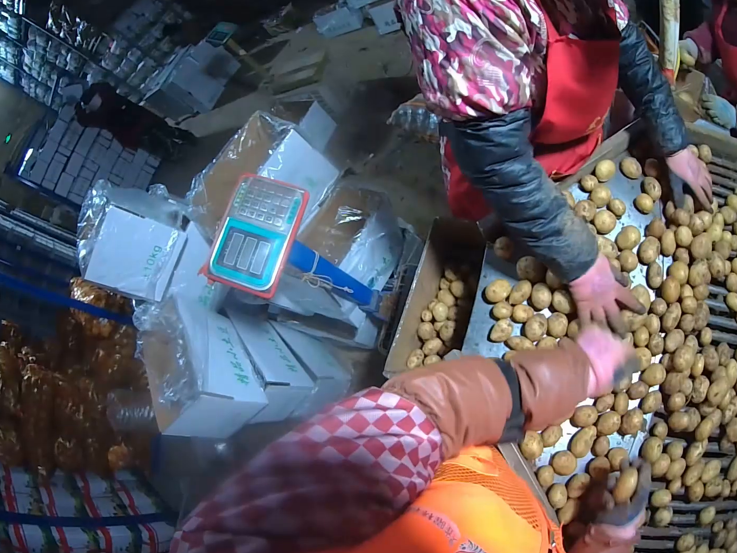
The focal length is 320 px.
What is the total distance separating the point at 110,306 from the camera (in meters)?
1.485

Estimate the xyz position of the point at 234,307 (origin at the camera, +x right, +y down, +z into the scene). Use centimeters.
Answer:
(-52.6, 12.4, 119.9)

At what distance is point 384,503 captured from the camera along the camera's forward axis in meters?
0.157

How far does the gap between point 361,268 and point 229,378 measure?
21.04 inches

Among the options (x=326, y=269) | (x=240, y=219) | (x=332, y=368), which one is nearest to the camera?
(x=240, y=219)

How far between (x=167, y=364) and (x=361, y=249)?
0.784 meters

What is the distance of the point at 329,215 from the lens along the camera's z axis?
118.7 cm

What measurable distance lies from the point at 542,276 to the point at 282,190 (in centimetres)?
55.6

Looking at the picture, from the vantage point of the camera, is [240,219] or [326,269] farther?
[326,269]

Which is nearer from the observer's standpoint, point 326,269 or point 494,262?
point 494,262

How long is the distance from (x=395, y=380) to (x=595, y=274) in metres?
0.396

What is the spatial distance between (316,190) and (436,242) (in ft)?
1.458

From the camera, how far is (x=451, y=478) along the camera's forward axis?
0.266 m

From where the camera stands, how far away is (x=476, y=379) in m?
0.320

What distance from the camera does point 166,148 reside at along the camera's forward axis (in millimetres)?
2701

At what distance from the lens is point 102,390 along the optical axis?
133.7 centimetres

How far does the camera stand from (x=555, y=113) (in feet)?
1.218

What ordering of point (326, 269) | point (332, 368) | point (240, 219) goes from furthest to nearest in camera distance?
1. point (332, 368)
2. point (326, 269)
3. point (240, 219)

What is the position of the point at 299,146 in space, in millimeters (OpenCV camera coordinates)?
(-203, -397, 910)

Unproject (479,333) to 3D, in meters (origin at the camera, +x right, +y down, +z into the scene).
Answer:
(0.222, 0.111, 0.608)

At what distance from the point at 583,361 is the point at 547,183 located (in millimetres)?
255

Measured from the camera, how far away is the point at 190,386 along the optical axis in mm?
722
